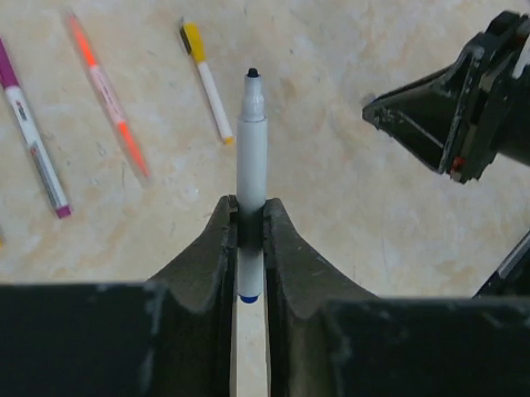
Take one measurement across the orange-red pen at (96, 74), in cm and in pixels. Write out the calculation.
Real size ≈ 14.1 cm
Endpoints: (67, 16), (148, 177)
Size in pixels = sqrt((148 - 67)^2 + (177 - 16)^2) = 180 px
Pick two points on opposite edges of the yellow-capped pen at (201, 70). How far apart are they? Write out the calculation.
Real size ≈ 11.4 cm
Endpoints: (185, 19), (226, 143)
Size in pixels = sqrt((226 - 185)^2 + (143 - 19)^2) = 131 px
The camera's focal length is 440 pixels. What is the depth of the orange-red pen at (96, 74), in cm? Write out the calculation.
Depth = focal length * real size / size in pixels = 440 * 14.1 / 180 = 34.5 cm
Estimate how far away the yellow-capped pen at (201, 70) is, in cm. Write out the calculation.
Depth = focal length * real size / size in pixels = 440 * 11.4 / 131 = 38.3 cm
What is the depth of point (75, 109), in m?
0.328
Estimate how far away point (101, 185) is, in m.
0.325
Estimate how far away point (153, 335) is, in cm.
3.3
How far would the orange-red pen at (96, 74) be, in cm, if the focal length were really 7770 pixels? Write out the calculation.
Depth = focal length * real size / size in pixels = 7770 * 14.1 / 180 = 608.6 cm
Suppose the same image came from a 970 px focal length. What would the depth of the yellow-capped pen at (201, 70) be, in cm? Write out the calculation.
Depth = focal length * real size / size in pixels = 970 * 11.4 / 131 = 84.4 cm
